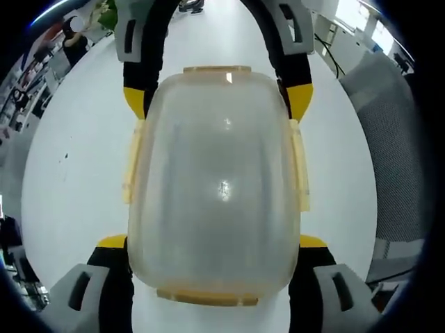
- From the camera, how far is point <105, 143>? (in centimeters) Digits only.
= 18.0
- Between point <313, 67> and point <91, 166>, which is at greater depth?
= point <313, 67>
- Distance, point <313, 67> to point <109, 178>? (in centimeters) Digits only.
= 43.4
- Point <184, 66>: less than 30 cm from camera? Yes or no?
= Yes.
